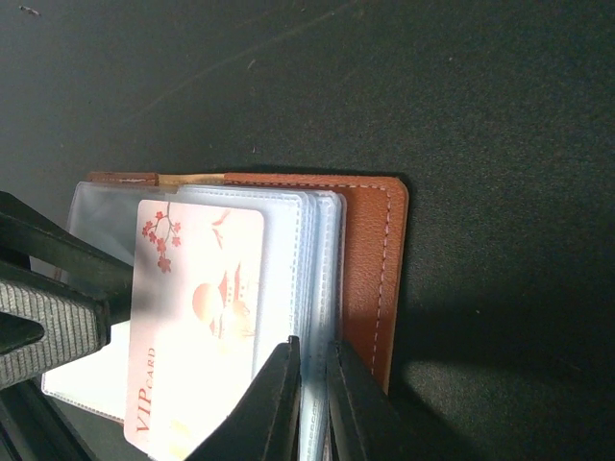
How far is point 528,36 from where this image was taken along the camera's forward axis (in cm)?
7.7

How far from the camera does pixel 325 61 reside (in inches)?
4.18

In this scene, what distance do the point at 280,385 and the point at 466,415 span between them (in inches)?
1.69

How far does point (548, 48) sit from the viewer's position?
7.5 cm

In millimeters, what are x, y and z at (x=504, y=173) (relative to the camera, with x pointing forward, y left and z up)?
(79, -42, 12)

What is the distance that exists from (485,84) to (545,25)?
15 mm

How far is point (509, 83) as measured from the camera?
7.9 cm

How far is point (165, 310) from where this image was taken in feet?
0.393

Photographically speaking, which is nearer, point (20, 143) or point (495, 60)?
point (495, 60)

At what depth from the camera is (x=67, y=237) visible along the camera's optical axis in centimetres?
13.2

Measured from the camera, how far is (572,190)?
0.072 meters

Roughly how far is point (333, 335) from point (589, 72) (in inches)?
3.04

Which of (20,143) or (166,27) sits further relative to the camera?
(20,143)

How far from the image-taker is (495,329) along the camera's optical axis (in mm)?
78

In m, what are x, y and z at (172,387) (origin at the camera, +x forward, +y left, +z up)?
(0.118, 0.041, -0.049)

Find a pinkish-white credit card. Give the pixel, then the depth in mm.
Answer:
[196, 307], 112 mm

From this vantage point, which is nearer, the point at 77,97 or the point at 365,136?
the point at 365,136

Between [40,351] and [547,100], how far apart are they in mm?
141
